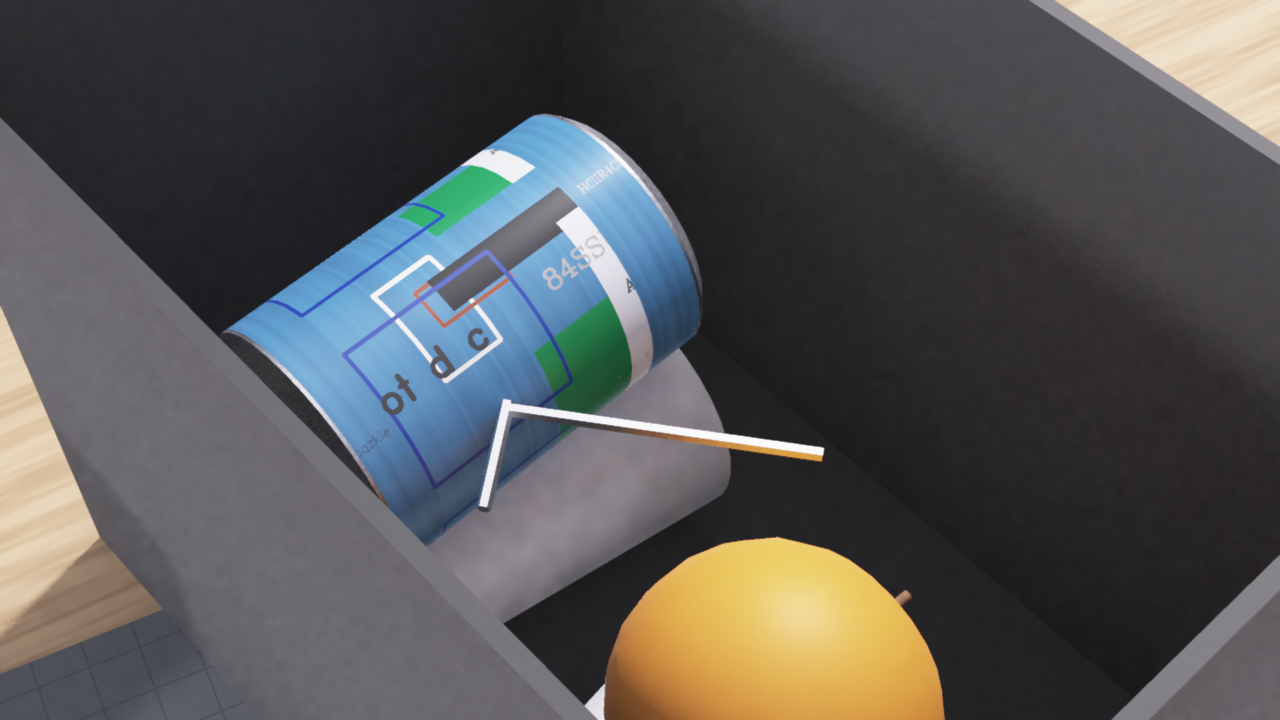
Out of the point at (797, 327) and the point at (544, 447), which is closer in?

The point at (544, 447) sits closer.

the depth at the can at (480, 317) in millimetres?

It's 454mm away.

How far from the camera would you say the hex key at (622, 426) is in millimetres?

Approximately 451mm.

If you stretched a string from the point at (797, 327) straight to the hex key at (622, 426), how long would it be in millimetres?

About 150mm.

